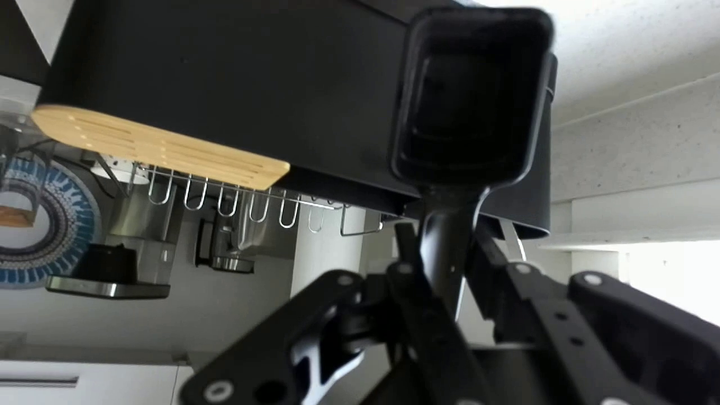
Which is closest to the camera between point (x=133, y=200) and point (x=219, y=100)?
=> The nearer one is point (x=219, y=100).
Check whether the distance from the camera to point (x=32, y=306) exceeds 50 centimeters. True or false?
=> True.
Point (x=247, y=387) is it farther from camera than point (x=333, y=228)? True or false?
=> False.
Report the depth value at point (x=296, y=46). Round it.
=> Close to 22 centimeters.
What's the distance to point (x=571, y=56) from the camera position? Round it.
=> I'd say 41 centimeters.
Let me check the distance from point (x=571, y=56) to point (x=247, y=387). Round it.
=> Best guess: 44 centimeters.
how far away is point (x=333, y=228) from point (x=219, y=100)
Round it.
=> I'd say 54 centimeters.
